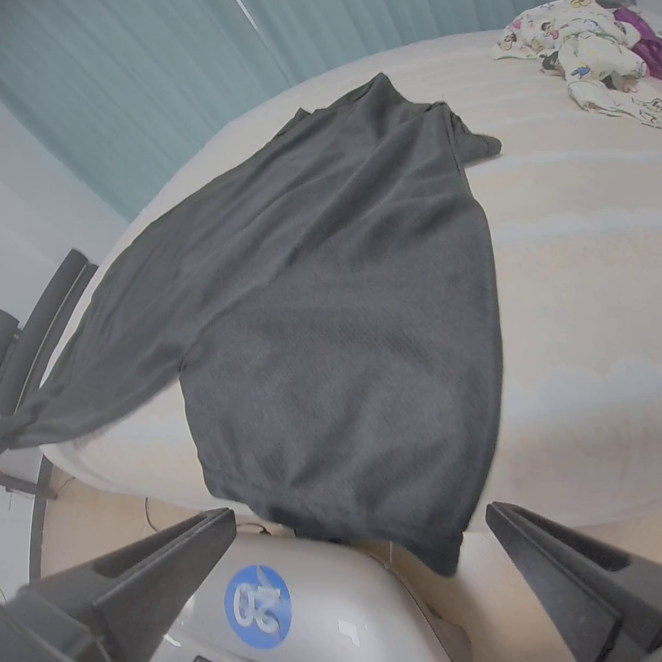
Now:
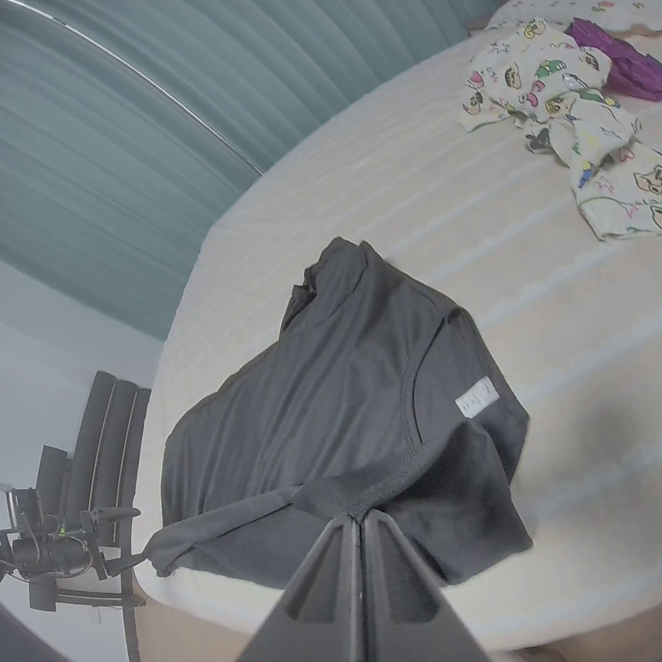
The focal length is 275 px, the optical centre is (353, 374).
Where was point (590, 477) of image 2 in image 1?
[551, 222]
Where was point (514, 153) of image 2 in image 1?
[527, 70]
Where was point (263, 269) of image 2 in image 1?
[260, 132]
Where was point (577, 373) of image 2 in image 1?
[539, 159]
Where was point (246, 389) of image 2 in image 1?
[199, 203]
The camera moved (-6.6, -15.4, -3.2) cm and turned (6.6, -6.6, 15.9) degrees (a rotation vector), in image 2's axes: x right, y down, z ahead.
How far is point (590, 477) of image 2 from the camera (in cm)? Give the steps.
In image 1: (551, 222)
Lens distortion: too large to triangulate
Estimated depth ≈ 13.6 cm
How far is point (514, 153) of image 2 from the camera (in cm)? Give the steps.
In image 1: (527, 70)
Lens distortion: too large to triangulate
Estimated depth ≈ 26.7 cm
